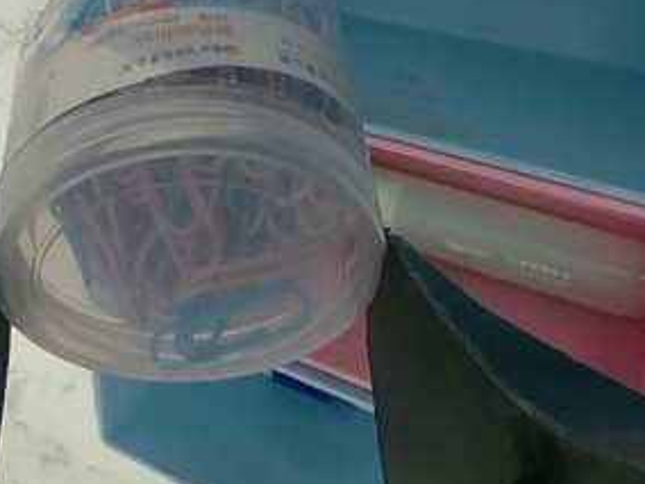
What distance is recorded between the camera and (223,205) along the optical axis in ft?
0.41

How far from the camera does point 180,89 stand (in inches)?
4.70

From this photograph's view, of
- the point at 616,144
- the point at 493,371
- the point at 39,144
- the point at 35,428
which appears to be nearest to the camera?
the point at 493,371

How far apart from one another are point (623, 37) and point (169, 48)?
0.15m

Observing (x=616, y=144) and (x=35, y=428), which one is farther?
(x=35, y=428)

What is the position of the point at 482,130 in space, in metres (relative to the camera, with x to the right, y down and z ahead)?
(0.036, -0.026, 0.209)

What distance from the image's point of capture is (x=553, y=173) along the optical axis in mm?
191

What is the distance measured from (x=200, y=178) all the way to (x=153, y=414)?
0.22 metres

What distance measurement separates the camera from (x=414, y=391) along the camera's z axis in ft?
0.37

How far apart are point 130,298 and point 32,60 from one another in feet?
0.14

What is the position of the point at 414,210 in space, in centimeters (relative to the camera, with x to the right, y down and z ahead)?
(2.7, -1.0, 27.2)

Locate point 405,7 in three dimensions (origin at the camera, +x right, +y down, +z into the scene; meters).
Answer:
(0.024, -0.069, 0.261)

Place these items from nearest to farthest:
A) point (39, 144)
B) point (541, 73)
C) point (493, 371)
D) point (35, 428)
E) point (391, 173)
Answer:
point (493, 371), point (39, 144), point (541, 73), point (391, 173), point (35, 428)

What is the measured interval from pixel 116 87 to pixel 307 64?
0.03 metres

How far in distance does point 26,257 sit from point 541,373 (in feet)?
0.23

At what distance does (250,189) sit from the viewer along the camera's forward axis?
0.404ft

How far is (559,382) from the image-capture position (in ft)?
0.29

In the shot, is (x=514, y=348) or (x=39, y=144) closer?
(x=514, y=348)

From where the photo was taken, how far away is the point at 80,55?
0.13 m

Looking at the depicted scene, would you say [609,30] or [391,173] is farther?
[391,173]

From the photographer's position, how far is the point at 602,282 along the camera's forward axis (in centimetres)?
25.8

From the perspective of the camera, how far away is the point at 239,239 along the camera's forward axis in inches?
5.04

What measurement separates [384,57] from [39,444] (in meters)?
0.33
